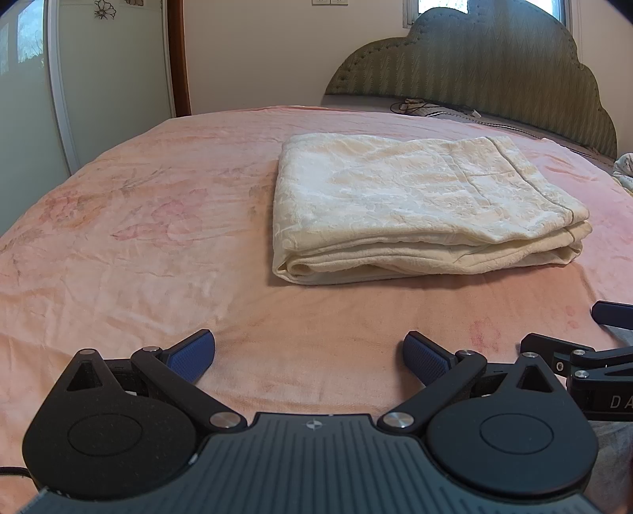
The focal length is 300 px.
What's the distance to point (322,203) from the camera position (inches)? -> 7.9
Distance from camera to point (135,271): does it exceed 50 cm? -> No.
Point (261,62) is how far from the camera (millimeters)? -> 1233
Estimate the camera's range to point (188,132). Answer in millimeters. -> 504
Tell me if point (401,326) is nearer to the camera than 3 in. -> No.
